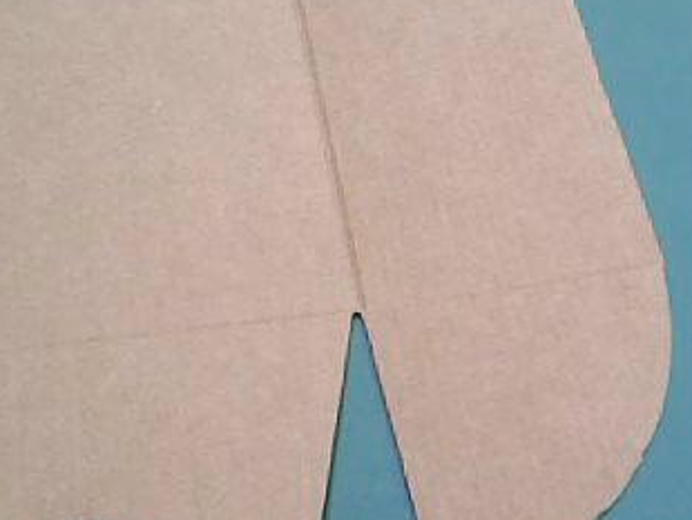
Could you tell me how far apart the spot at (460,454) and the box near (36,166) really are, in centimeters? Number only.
16.7
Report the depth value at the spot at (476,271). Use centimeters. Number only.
35.1
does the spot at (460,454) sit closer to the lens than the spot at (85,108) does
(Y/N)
Y.
